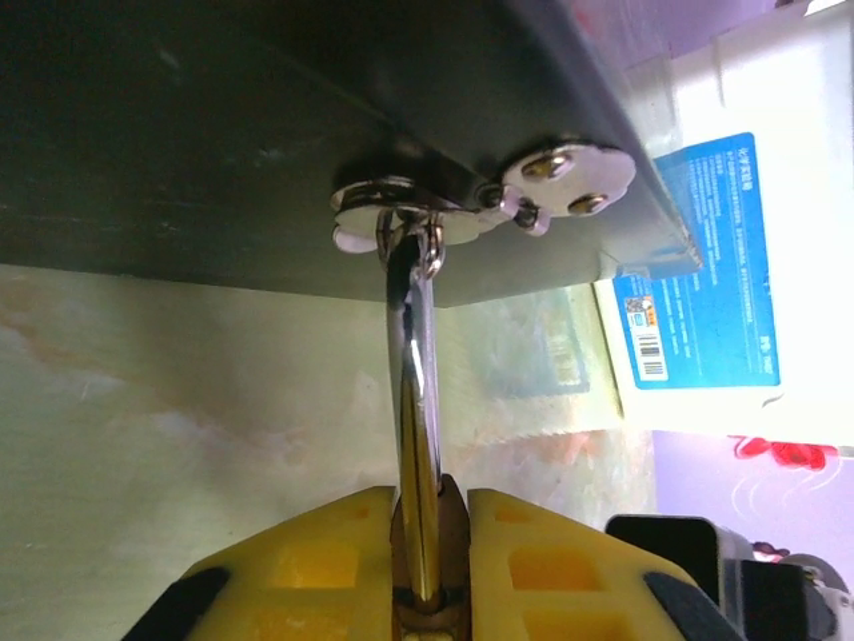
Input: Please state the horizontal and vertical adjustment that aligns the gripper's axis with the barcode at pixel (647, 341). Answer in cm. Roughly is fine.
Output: 16 centimeters right / 14 centimeters down
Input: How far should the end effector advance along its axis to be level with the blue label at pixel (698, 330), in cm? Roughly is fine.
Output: ~26 centimeters
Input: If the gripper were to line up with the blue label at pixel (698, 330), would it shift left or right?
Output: right
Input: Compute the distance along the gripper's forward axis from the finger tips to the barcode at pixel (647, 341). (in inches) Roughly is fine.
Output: ~11 inches
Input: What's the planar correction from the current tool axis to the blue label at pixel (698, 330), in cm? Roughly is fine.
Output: 19 centimeters right / 12 centimeters down
